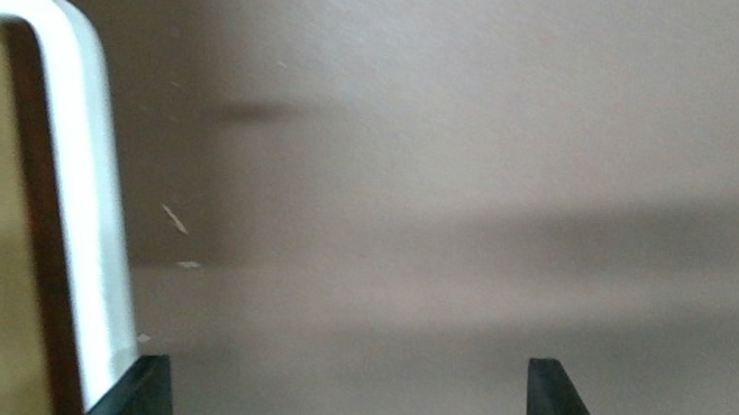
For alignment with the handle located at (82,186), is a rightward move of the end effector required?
No.

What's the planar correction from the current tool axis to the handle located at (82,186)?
0.08 m left and 0.05 m up.

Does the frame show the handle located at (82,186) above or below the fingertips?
Above.

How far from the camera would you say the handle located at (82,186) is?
~0.17 m.

